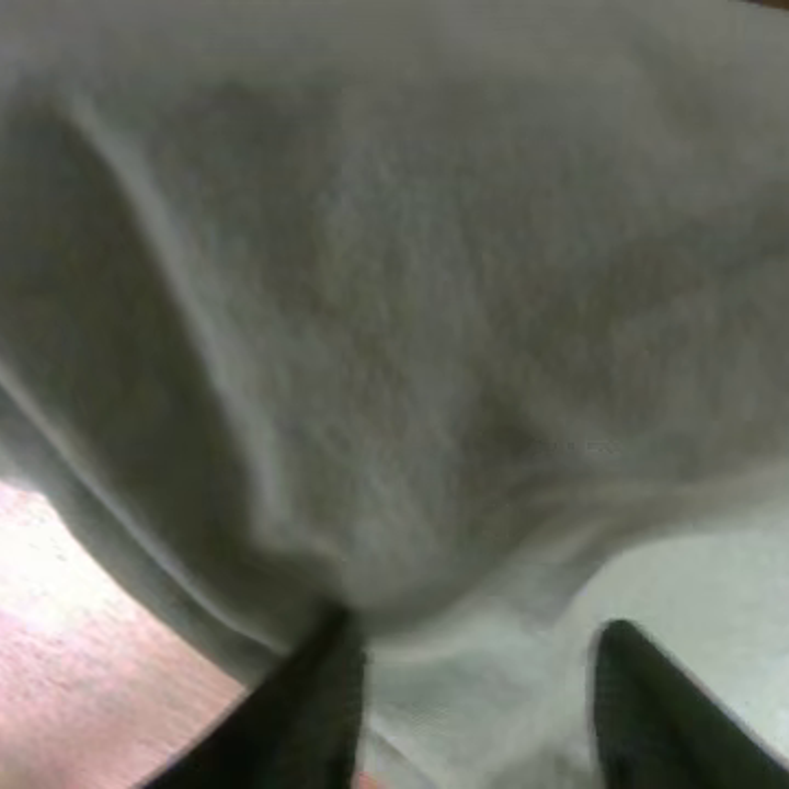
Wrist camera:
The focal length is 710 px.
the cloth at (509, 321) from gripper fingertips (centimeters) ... 13.3
